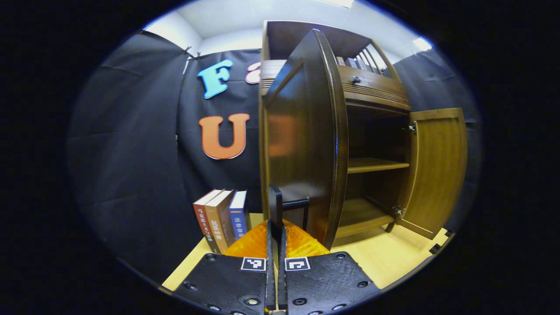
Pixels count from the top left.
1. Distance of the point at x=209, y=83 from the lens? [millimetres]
about 705 mm
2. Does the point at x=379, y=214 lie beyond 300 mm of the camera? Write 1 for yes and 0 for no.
1
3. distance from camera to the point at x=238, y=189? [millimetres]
about 794 mm
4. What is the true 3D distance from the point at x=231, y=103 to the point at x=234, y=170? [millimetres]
about 457 mm
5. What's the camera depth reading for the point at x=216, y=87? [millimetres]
about 715 mm
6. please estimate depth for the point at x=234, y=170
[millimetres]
about 780 mm
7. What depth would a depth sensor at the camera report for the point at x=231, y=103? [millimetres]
about 742 mm
